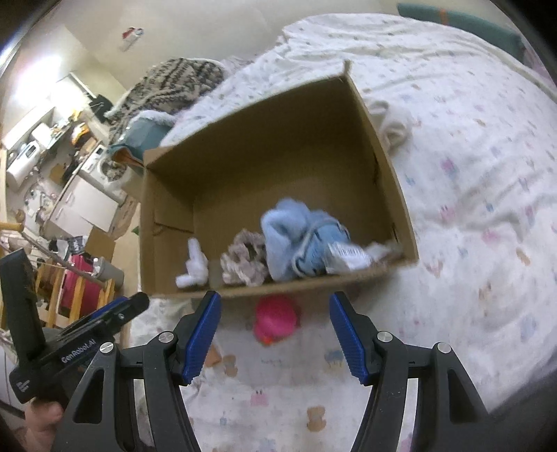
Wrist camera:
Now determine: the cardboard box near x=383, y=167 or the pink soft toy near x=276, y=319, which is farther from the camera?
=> That would be the pink soft toy.
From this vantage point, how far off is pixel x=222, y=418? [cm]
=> The depth is 17.9 cm.
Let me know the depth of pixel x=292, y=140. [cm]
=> The depth is 25.7 cm.
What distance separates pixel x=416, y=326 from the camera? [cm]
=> Approximately 15.2 cm.
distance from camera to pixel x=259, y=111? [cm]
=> I'd estimate 19.6 cm.
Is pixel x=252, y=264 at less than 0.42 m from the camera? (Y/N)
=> Y
